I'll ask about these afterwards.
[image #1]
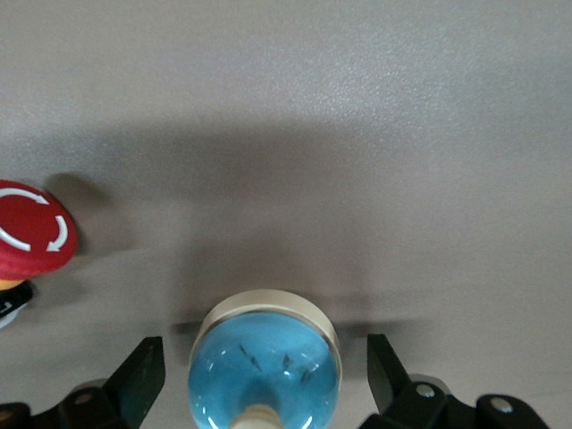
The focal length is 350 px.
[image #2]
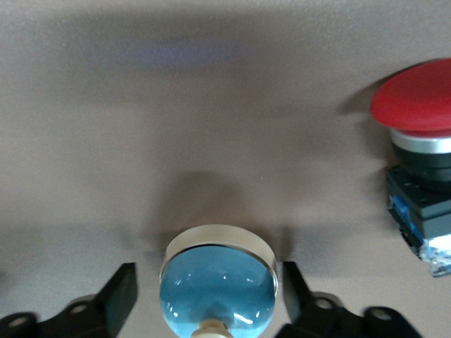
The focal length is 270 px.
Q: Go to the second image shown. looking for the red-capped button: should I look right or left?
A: Right.
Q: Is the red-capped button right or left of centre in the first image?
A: Left.
